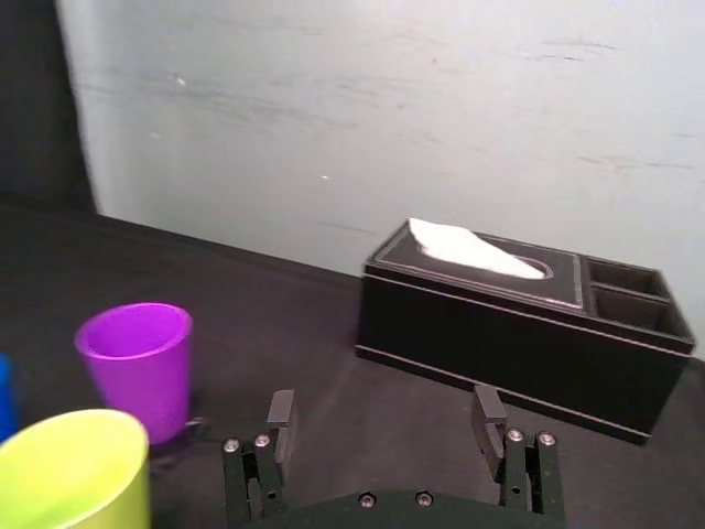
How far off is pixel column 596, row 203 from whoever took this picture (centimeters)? About 62.9 cm from the camera.
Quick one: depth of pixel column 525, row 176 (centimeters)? I'd say 65.3 cm.
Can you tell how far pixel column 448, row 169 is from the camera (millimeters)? Pixel column 448, row 169 sits about 695 mm away.
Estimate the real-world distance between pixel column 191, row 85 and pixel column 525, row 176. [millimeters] Looks like 638 mm.
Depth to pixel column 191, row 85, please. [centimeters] Depth: 82.9 cm.
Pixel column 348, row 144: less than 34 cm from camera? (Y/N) N
